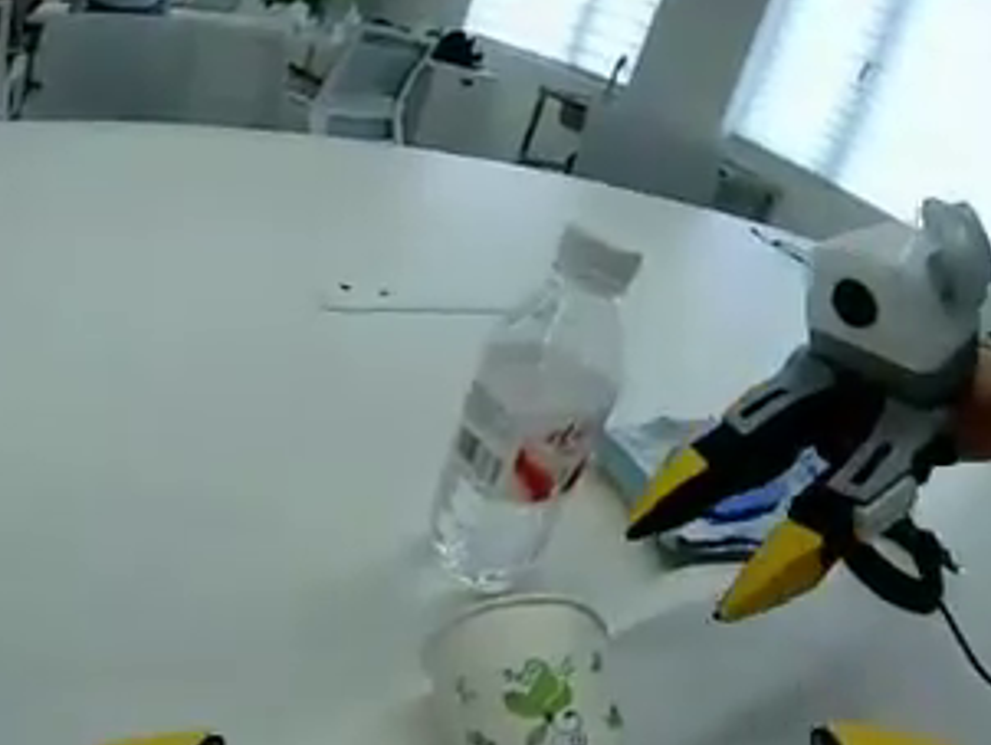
In terms of distance to the camera, which is greater: the cup or the bottle? Tell me briefly.
The bottle is farther.

Let's figure out how wide the bottle is. Tell me briefly.
Somewhere near 2.2 inches.

the depth at the white cap at (598, 264)? Tell me briefly.
Maybe 10.0 inches.

